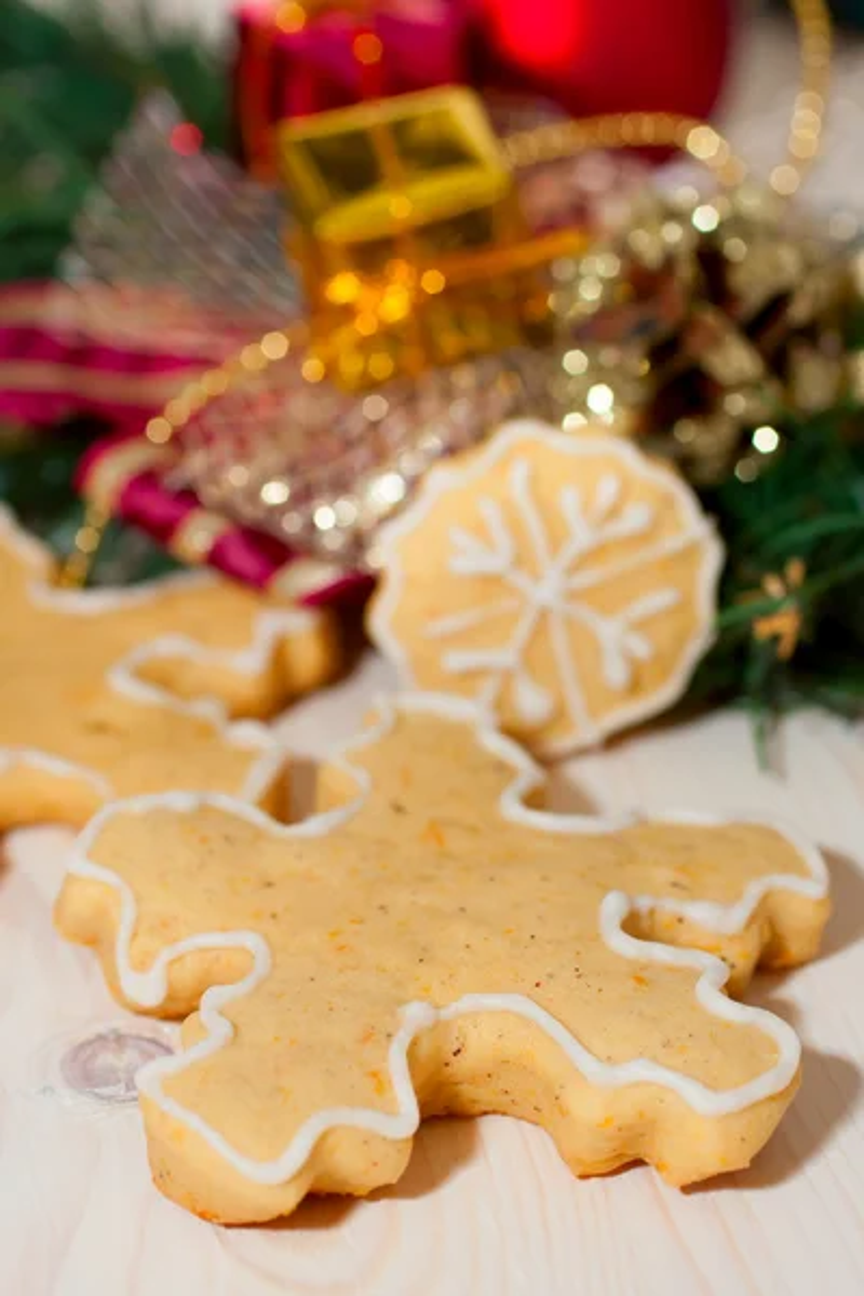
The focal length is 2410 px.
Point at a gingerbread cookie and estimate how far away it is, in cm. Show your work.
Pixel: (439, 968)
Edge pixels: (63, 929), (808, 955)
Apparent size = sqrt((808 - 63)^2 + (955 - 929)^2) = 745 px
Actual size: about 9.0 cm
Distance = focal length * actual size / apparent size = 2410 * 9.0 / 745 = 29.1 cm
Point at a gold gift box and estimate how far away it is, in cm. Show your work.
Pixel: (409, 234)
Edge pixels: (370, 102), (443, 361)
Apparent size = sqrt((443 - 370)^2 + (361 - 102)^2) = 269 px
Actual size: about 4.4 cm
Distance = focal length * actual size / apparent size = 2410 * 4.4 / 269 = 39.4 cm
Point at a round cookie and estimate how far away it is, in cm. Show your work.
Pixel: (549, 586)
Edge pixels: (376, 564), (713, 599)
Apparent size = sqrt((713 - 376)^2 + (599 - 564)^2) = 339 px
Actual size: about 4.8 cm
Distance = focal length * actual size / apparent size = 2410 * 4.8 / 339 = 34.1 cm
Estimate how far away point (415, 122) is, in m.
0.396
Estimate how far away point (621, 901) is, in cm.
29.8
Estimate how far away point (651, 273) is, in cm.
37.3
